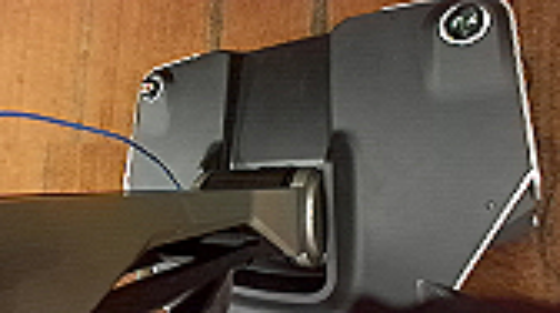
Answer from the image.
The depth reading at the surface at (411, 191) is 15.0 inches.
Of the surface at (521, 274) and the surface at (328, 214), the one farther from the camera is the surface at (521, 274).
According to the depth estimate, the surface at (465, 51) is 15.0 inches from the camera.
